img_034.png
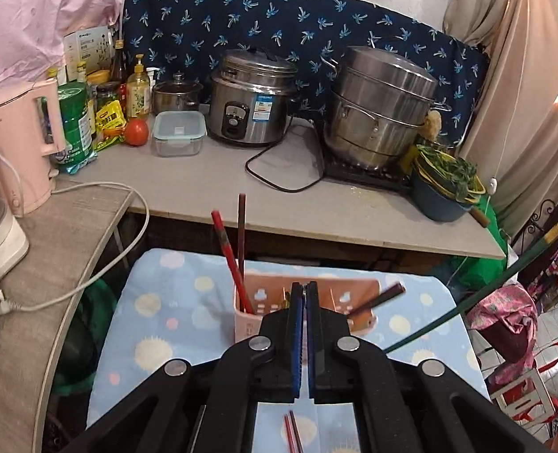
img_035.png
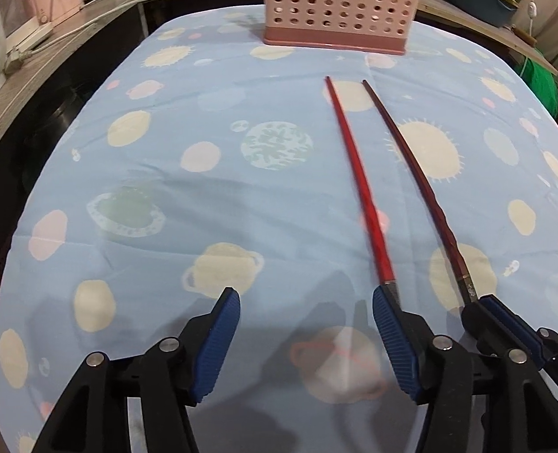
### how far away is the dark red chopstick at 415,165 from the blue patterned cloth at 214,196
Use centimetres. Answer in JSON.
{"estimate_cm": 14.3}

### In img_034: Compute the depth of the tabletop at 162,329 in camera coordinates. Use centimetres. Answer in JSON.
{"estimate_cm": 38.2}

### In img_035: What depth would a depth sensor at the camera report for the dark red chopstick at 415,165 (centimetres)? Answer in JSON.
{"estimate_cm": 17.8}

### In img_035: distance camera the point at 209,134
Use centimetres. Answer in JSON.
{"estimate_cm": 19.7}

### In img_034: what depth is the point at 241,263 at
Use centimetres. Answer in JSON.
{"estimate_cm": 31.3}

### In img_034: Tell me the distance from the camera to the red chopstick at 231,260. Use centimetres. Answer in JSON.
{"estimate_cm": 29.0}

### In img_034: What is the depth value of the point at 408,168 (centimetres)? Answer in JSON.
{"estimate_cm": 76.8}

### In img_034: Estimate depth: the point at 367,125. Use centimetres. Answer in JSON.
{"estimate_cm": 62.3}

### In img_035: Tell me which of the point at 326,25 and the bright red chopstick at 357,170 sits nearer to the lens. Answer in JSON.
{"estimate": "bright red chopstick at 357,170"}

